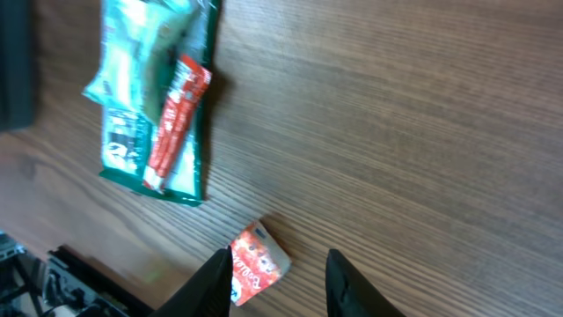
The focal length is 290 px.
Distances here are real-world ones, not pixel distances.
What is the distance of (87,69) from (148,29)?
16.3 cm

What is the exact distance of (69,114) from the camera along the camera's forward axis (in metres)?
0.367

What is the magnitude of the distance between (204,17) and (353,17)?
4.99 inches

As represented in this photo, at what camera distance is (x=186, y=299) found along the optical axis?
6.1cm

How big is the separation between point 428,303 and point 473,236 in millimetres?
68

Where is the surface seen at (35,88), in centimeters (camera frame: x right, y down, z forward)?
(-33.2, -9.5, 38.6)

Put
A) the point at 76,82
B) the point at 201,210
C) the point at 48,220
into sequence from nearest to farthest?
the point at 201,210, the point at 76,82, the point at 48,220

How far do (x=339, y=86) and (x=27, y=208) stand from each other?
0.531 meters

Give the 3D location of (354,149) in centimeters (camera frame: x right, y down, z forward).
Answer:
(6.1, -0.7, 23.0)

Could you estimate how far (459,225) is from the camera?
209 mm

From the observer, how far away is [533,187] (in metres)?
0.187

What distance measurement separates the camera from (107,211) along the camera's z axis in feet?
1.232

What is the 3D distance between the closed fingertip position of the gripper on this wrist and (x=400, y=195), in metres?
0.159

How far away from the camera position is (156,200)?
333mm

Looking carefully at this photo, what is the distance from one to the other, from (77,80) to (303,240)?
1.087ft

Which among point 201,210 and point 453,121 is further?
point 201,210

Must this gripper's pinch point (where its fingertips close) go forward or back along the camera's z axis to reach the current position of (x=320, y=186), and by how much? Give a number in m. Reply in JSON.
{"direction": "forward", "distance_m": 0.152}

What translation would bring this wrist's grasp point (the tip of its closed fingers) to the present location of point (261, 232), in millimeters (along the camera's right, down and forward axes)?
(-15, 35, 170)

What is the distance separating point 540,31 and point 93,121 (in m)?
0.428

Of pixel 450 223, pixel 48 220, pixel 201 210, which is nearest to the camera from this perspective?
pixel 450 223

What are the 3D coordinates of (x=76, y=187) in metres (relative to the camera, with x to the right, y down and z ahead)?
(-0.282, 0.041, 0.393)

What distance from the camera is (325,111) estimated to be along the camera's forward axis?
0.233 m

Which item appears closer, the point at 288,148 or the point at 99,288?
the point at 288,148

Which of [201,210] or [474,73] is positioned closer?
[474,73]

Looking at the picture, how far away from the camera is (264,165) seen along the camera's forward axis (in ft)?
0.871

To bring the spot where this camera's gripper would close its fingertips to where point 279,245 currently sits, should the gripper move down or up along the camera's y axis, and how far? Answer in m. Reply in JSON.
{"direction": "down", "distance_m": 0.050}

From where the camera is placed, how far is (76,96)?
1.163 ft
